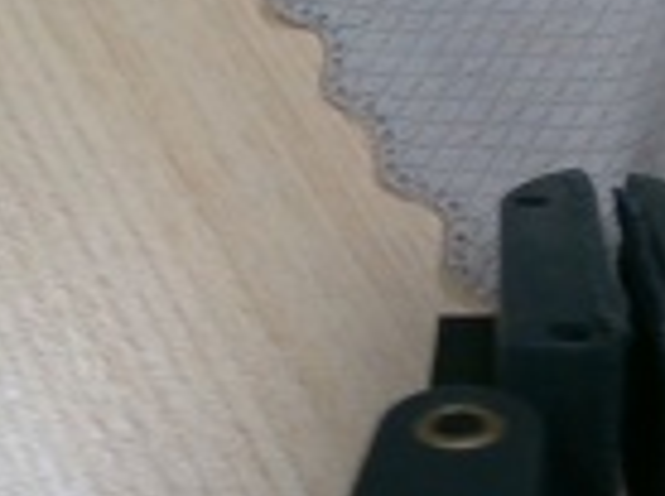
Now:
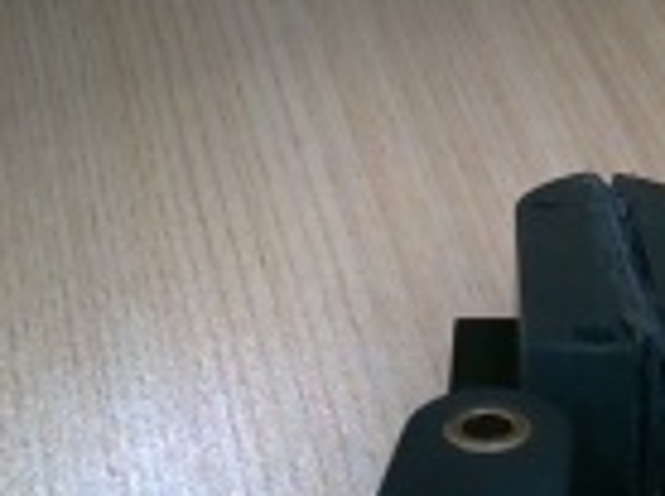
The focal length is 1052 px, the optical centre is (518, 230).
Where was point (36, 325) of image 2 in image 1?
out of view
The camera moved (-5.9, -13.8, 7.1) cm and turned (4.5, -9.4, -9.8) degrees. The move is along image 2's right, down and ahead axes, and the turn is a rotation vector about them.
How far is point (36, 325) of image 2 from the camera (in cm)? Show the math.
In image 1: out of view, so can't triangulate
Estimated depth ~ 12.8 cm
